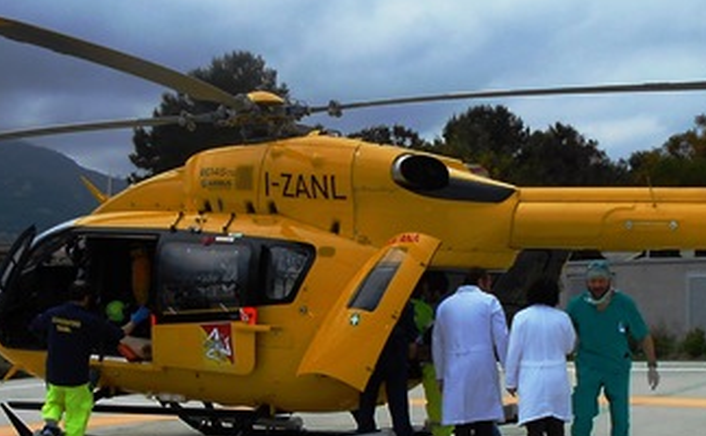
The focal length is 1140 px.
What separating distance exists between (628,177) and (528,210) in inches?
1745

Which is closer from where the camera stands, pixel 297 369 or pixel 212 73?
pixel 297 369

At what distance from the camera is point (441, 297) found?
35.3 ft

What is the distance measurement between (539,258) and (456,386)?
1838 millimetres

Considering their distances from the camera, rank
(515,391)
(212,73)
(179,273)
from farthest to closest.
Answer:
(212,73)
(179,273)
(515,391)

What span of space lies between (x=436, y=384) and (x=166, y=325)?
2465mm

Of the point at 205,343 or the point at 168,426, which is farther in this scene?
the point at 168,426

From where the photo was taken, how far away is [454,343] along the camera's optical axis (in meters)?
9.11

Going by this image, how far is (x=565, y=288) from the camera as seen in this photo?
1022 inches

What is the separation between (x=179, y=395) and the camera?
34.3 feet

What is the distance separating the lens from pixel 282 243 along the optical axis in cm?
991

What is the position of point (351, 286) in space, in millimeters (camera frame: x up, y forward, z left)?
(-582, 9609, 10)

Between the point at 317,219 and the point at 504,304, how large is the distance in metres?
1.98

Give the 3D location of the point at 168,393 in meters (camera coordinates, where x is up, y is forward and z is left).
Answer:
(-1.63, 10.45, 1.71)

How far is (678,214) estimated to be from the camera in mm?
9119

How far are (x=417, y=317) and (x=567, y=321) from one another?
1929 mm

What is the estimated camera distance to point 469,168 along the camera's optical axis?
1080 centimetres

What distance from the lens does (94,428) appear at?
12884mm

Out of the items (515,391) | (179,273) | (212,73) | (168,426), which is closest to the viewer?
(515,391)

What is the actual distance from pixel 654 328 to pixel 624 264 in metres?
1.79

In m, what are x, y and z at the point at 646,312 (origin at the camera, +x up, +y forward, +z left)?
(-2.24, 26.92, -6.89)

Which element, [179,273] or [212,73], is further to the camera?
[212,73]

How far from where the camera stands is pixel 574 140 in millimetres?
57908
